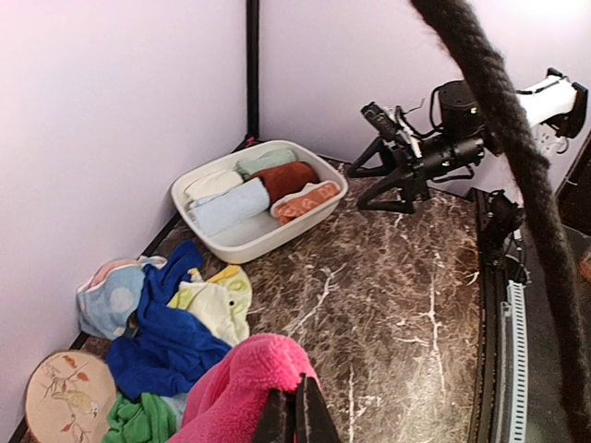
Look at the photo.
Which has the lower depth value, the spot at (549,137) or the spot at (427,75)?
spot at (549,137)
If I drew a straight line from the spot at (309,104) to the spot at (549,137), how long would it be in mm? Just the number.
664
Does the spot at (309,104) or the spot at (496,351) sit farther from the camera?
spot at (309,104)
